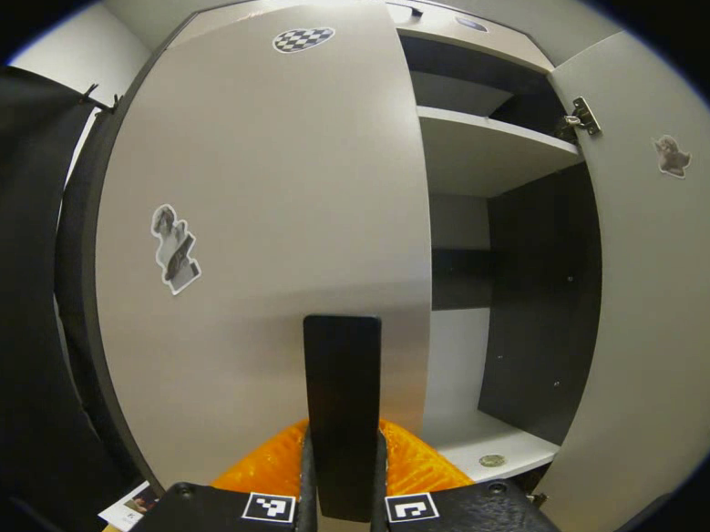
How far into the scene is the point at [349, 169], counting from the camera?
[A] 0.409 metres
[B] 0.125 metres
[C] 0.275 metres
[D] 0.185 metres
D
depth from camera for the point at [223, 346]
[A] 0.670 metres
[B] 0.166 metres
[C] 0.333 metres
B
Could you check if the point at [178, 159] is closer to the camera than 0.3 metres?
[A] No
[B] Yes
B
distance from camera to the point at [296, 83]?
[A] 0.185 metres
[B] 0.310 metres
A
